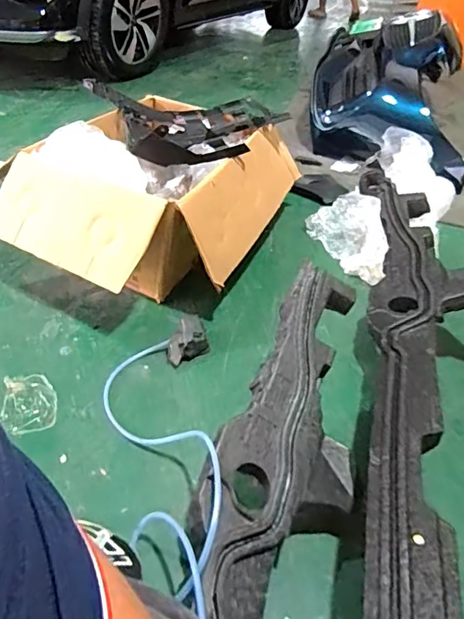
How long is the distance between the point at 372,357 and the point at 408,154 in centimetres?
72.6

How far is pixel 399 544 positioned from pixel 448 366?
599 mm

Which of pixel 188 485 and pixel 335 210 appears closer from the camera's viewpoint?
pixel 188 485

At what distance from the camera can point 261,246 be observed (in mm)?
1380

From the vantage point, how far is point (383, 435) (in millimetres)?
833

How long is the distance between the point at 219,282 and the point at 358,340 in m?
0.345

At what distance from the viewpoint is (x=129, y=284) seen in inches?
46.09

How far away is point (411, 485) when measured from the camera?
75.0cm

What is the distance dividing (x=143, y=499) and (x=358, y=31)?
229.9 cm

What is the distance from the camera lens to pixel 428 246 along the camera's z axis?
127.3 cm

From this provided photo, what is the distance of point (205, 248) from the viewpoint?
43.15 inches

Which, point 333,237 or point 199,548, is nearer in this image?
point 199,548

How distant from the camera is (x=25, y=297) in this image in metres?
1.123

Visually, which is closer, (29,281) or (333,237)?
(29,281)

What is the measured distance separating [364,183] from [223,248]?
49.4 centimetres

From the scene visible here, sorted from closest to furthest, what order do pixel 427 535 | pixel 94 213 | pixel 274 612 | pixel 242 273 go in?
pixel 427 535 < pixel 274 612 < pixel 94 213 < pixel 242 273

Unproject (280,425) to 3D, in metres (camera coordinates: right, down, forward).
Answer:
(0.063, 0.162, 0.847)

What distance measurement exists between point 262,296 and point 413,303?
34.9 centimetres

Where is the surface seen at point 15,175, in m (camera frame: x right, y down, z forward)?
(-0.554, -0.344, 1.088)

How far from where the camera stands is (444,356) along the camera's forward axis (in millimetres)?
1211

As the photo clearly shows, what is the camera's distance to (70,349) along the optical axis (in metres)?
1.034

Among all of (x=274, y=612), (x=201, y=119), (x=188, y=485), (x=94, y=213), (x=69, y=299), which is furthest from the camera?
(x=201, y=119)

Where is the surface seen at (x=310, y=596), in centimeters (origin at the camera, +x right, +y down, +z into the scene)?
(9.0, 36.8, 80.3)
